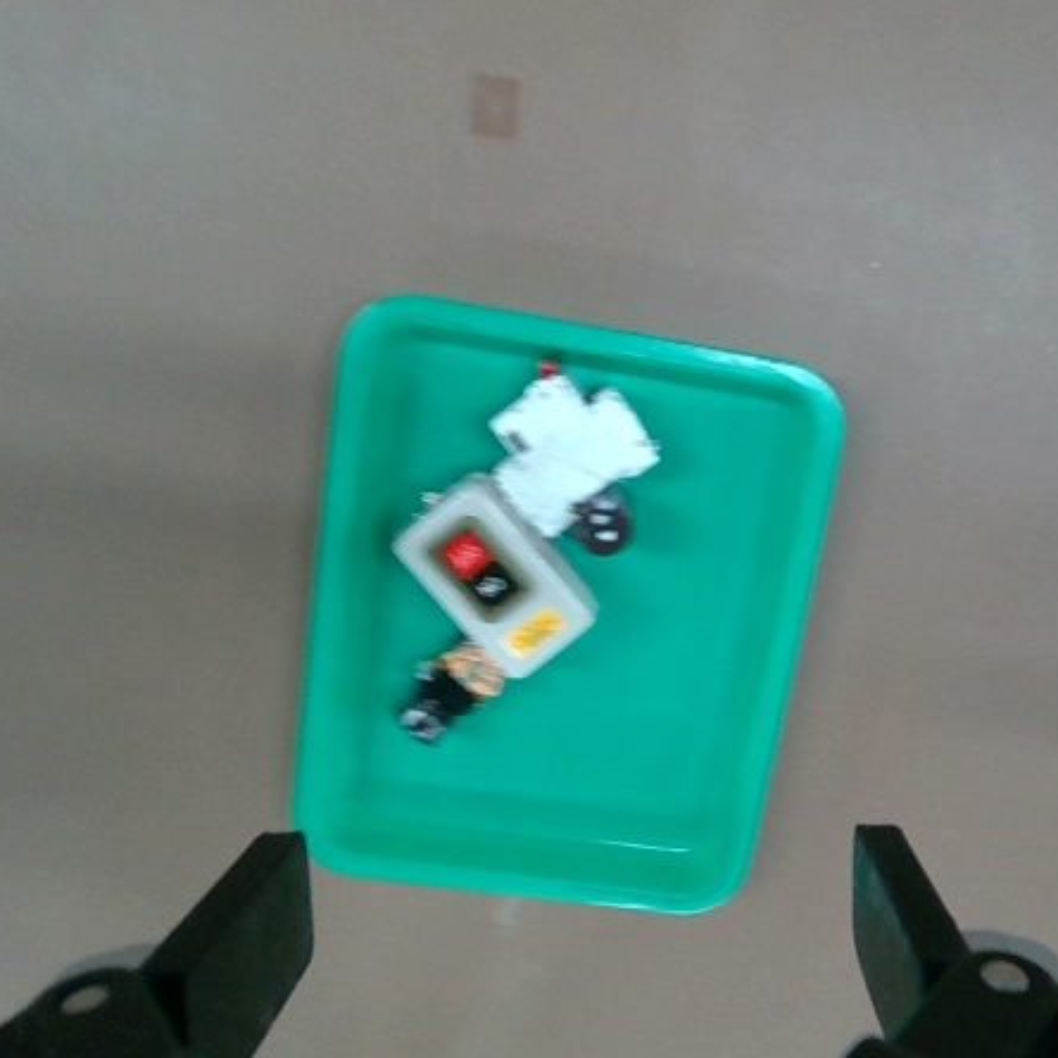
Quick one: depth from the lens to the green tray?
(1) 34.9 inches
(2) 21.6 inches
(2)
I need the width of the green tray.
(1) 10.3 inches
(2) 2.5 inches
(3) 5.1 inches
(1)
